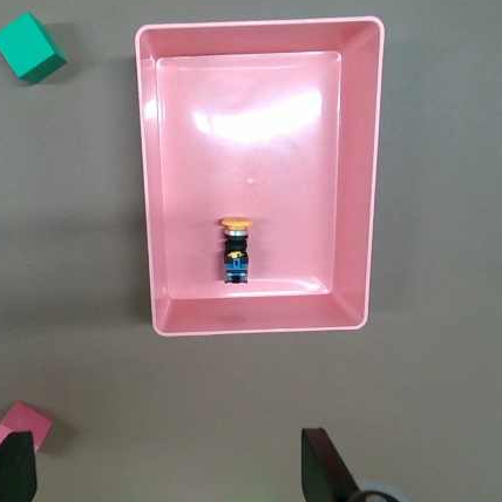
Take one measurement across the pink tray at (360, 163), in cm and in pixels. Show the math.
Physical span ≈ 32.2 cm
Edges: (259, 22), (270, 331)
Apparent span = √((270 - 259)² + (331 - 22)²) = 309 px
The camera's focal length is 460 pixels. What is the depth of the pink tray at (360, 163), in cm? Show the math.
Depth = focal length · physical span / apparent span = 460 · 32.2 / 309 = 47.9 cm
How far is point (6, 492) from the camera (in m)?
0.127
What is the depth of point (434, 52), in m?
0.526
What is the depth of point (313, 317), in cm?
53.8
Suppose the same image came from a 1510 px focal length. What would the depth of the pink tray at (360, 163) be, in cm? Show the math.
Depth = focal length · physical span / apparent span = 1510 · 32.2 / 309 = 157.4 cm
